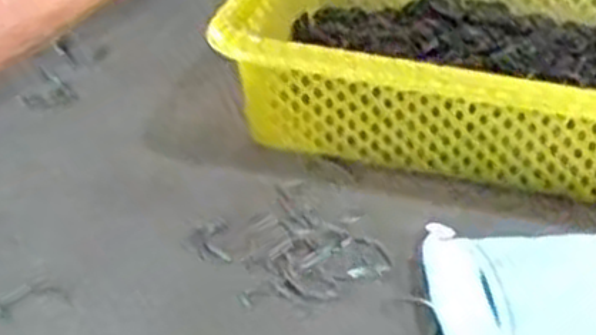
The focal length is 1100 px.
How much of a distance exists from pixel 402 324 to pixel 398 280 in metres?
0.034

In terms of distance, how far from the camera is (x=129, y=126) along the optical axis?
0.736 meters

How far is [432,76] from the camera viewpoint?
646mm

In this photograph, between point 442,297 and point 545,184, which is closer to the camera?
point 442,297

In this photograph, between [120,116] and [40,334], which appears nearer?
[40,334]

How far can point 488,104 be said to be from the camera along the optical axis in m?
0.652

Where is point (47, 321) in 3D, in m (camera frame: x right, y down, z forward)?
(-0.132, 0.081, 0.594)

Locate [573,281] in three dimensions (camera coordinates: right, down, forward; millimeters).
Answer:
(146, 61, 578)

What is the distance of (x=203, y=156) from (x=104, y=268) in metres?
0.131

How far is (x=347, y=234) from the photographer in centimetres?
64.8

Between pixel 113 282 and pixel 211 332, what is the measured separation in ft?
0.222

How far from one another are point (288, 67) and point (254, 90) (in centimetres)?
3.2

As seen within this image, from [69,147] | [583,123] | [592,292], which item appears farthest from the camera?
[69,147]

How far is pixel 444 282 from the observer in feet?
1.968

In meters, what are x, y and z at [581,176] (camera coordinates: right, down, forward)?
(0.173, 0.005, 0.667)

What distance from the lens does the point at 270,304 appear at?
23.84 inches

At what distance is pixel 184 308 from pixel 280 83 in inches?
6.40

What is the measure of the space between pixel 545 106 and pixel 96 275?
0.275 metres

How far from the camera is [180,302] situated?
60.1cm

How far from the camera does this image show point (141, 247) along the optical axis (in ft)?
2.098

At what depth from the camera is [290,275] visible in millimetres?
626

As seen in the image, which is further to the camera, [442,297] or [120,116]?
[120,116]

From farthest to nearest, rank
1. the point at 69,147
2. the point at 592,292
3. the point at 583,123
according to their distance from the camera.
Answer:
the point at 69,147
the point at 583,123
the point at 592,292
